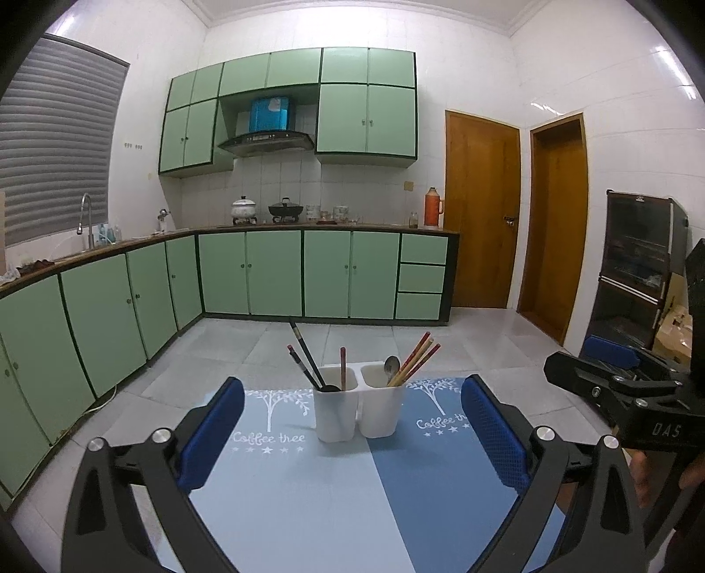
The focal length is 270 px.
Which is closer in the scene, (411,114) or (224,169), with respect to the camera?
(411,114)

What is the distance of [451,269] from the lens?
6.691 feet

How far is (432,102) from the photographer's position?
2.066 m

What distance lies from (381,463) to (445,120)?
2818 mm

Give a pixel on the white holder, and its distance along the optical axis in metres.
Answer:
[359, 408], 0.424 metres

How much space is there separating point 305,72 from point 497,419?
2502 millimetres

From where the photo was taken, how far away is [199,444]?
7.4 centimetres

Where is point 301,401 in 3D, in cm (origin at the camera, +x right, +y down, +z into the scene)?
(-10.6, 21.1, 52.6)

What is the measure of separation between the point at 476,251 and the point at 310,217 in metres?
1.683

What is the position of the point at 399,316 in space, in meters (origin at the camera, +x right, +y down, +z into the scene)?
(0.386, 0.138, 2.172)

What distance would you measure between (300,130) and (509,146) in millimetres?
2162

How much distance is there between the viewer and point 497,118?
207.6 centimetres

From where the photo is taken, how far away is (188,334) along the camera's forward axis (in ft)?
6.039

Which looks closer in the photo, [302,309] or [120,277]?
[120,277]

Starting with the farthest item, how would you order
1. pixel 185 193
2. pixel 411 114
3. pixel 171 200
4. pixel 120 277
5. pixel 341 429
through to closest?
1. pixel 185 193
2. pixel 171 200
3. pixel 411 114
4. pixel 120 277
5. pixel 341 429

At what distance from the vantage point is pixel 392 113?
1.747m

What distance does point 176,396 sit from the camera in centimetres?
116.0

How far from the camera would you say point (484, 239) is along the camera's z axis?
8.199ft
